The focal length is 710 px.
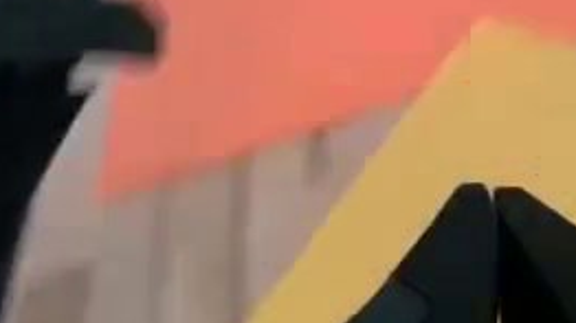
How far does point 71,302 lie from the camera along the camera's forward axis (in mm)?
408

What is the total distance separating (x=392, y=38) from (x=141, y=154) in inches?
6.48

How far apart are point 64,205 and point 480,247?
0.408 m

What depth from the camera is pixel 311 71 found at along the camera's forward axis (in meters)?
0.419

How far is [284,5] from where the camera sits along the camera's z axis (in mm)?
465

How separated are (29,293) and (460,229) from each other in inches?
15.01

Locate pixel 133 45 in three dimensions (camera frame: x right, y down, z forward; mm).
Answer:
(-47, -37, 232)

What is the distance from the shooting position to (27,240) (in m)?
0.450

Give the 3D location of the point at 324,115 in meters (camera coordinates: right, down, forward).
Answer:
(0.021, -0.026, 0.394)

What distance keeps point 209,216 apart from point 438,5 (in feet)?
0.571

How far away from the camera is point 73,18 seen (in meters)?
0.223

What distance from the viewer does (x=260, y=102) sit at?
1.393 feet

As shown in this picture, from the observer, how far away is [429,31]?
0.391 metres

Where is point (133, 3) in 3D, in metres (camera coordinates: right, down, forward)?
(-0.047, -0.050, 0.234)

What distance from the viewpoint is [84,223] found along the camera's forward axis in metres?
0.441

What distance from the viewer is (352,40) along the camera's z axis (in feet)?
1.367
